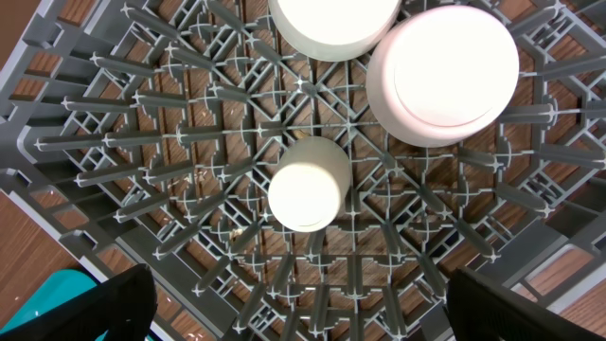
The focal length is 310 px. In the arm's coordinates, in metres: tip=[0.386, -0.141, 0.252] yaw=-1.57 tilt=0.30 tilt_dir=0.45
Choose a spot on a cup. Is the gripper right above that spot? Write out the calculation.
Cup: pixel (442, 74)
Where the gripper would land: (326, 186)
Error right in the picture ≈ 0.083 m
Error up in the picture ≈ 0.084 m
Picture right, in the arm's axes = (cos(yaw), sin(yaw)) = (cos(-1.57), sin(-1.57)) = (0.001, -1.000)
Picture up, in the arm's axes = (-sin(yaw), cos(yaw)) = (1.000, 0.001)
Move = error right × picture right + error up × picture up = 0.083 × (0.001, -1.000) + 0.084 × (1.000, 0.001) = (0.084, -0.083) m
Target = tip + move = (0.386, -0.141) + (0.084, -0.083) = (0.470, -0.224) m
Distance to move = √(0.084² + (-0.083)²) = 0.118 m
Lined up (within 0.02 m)? 0.118 ≥ 0.02, so no
